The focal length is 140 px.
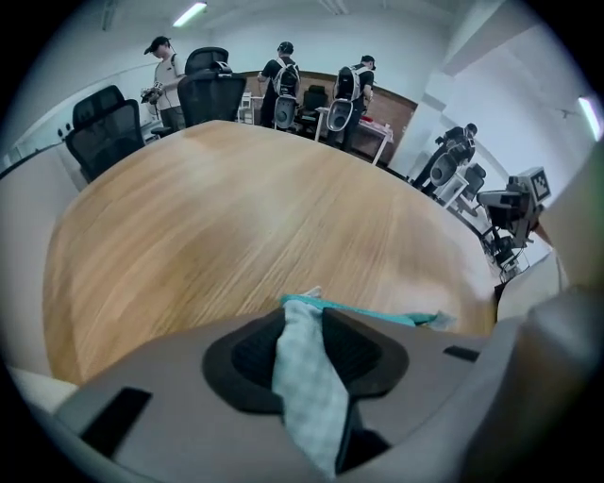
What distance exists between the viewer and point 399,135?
6.890 feet

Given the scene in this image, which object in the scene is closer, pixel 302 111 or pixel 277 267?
pixel 277 267

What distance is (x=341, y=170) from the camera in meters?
0.31

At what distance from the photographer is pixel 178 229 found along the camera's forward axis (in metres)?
0.15

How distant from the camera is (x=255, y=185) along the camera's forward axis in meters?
0.22

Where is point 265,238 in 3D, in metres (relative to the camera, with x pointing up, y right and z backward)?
(0.001, -0.044, -0.167)

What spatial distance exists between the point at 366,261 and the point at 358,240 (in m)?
0.03

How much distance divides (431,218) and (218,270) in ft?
1.42

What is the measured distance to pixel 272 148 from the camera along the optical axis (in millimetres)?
329

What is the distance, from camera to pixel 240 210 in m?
0.19

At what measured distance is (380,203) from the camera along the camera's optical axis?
0.843ft

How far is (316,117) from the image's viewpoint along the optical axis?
2229 mm

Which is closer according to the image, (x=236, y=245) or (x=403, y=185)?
(x=236, y=245)

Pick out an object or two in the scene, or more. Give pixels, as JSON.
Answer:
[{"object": "teal zipper", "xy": [377, 314]}]

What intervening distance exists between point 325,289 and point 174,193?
27.7 cm

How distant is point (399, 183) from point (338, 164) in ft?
0.62

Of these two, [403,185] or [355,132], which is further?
[355,132]

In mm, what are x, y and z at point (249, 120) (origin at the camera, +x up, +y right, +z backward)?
(3132, -1387, -2967)
